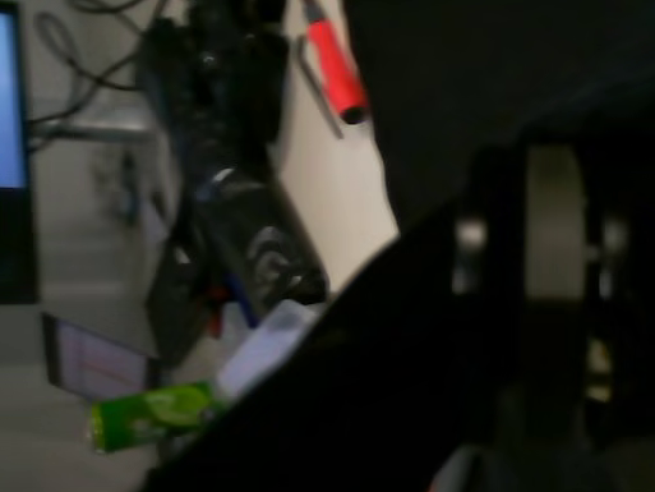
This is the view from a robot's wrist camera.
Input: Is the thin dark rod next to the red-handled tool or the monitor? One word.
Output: Tool
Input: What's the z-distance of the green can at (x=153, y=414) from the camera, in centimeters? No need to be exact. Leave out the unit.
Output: 87
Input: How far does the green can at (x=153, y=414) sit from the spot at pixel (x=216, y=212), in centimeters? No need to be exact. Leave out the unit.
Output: 37
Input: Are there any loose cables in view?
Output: Yes, top left
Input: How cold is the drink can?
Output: Can't tell from a photo
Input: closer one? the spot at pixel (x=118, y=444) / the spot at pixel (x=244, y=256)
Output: spot at pixel (x=244, y=256)
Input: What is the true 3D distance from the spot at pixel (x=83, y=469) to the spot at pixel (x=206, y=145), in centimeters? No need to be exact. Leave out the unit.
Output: 127
